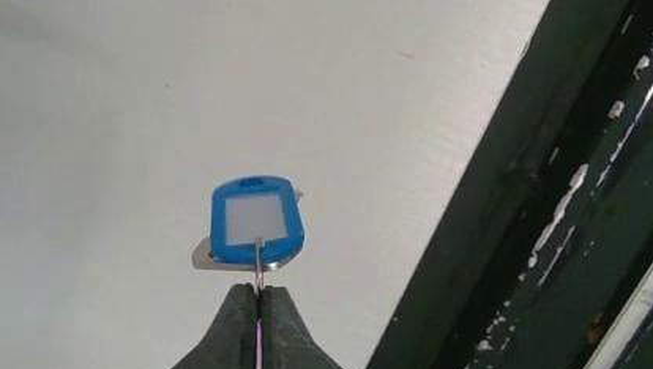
The range from the camera to the spot at (530, 51) is 26 centimeters.
From the viewpoint of this photo, the spot at (322, 366) is 10 centimeters away.
The image puts the spot at (440, 90) at a depth of 27 centimeters.
The distance between the lens and the spot at (229, 100) is 26 centimeters.
The camera is separated from the spot at (650, 272) by 29 centimeters.
From the viewpoint of this photo, the spot at (314, 76) is 26 centimeters away.
The actual distance between the spot at (440, 90) and the spot at (470, 313) is close to 10 centimeters.
The image puts the spot at (470, 313) at a depth of 30 centimeters.
